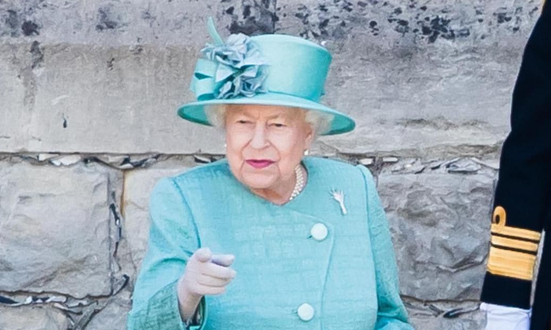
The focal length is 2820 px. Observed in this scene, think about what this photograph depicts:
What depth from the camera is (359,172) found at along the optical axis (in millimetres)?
6516

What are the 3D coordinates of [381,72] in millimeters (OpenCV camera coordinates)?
(298, -259, 7918)

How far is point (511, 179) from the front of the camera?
5.55 meters

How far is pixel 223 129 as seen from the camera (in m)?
6.28

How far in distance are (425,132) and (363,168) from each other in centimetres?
142

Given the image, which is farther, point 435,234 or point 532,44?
point 435,234

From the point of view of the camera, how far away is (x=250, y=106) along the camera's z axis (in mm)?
5992

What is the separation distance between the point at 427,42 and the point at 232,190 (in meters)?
1.84

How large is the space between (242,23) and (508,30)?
751mm

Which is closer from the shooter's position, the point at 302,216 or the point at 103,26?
the point at 302,216

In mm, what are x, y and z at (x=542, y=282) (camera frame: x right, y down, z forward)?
(518, 228, 5470)

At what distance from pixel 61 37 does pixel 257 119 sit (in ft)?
6.36

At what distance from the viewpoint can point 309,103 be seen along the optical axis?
603 cm

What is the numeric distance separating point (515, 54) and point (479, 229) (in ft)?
1.68

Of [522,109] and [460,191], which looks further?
[460,191]

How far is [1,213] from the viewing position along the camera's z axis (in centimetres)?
792

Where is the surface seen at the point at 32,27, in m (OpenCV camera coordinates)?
(-0.67, -0.38, 7.83)

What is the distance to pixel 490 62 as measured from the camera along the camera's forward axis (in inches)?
313

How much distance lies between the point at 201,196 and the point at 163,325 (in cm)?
49

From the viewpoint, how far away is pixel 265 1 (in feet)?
25.9

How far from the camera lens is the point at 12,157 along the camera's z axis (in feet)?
26.1
